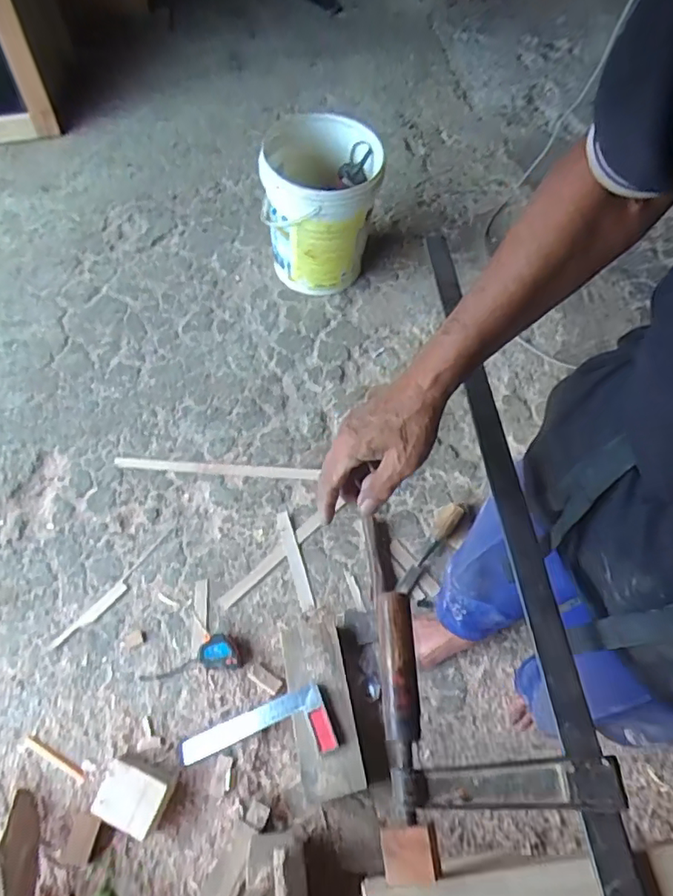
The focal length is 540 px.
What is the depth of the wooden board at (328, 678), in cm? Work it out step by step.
Opposite edges: (301, 617), (337, 800)
Physical span ~ 37.5 cm
Span in the image = sqrt((337 - 301)**2 + (800 - 617)**2) = 187 px
Depth = focal length * physical span / span in the image = 540 * 37.5 / 187 = 108.3 cm
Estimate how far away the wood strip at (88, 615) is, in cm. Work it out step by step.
Opposite edges: (50, 650), (126, 583)
Physical span ~ 22.3 cm
Span in the image = sqrt((126 - 50)**2 + (650 - 583)**2) = 101 px
Depth = focal length * physical span / span in the image = 540 * 22.3 / 101 = 119.2 cm
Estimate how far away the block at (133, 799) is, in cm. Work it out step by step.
Opposite edges: (148, 764), (115, 829)
Physical span ~ 13.6 cm
Span in the image = sqrt((148 - 115)**2 + (829 - 764)**2) = 73 px
Depth = focal length * physical span / span in the image = 540 * 13.6 / 73 = 100.6 cm
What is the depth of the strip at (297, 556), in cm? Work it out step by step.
Opposite edges: (281, 512), (309, 611)
Physical span ~ 23.8 cm
Span in the image = sqrt((309 - 281)**2 + (611 - 512)**2) = 103 px
Depth = focal length * physical span / span in the image = 540 * 23.8 / 103 = 124.8 cm
